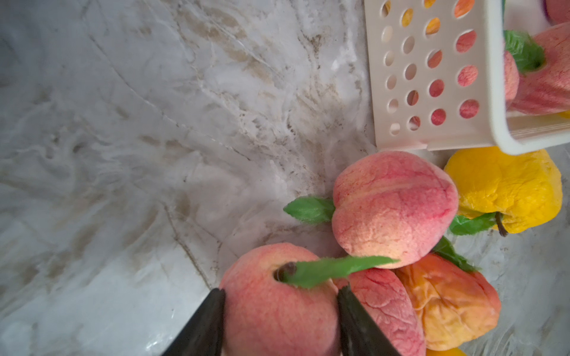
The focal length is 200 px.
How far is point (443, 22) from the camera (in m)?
0.099
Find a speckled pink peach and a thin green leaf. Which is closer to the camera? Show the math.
Speckled pink peach: pixel (280, 319), depth ≈ 7.1 cm
Thin green leaf: pixel (309, 209), depth ≈ 14.3 cm
Depths: 7.1 < 14.3
Closer: speckled pink peach
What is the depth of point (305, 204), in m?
0.143
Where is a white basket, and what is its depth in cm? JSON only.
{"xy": [489, 129], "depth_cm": 8.6}
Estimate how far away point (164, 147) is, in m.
0.117
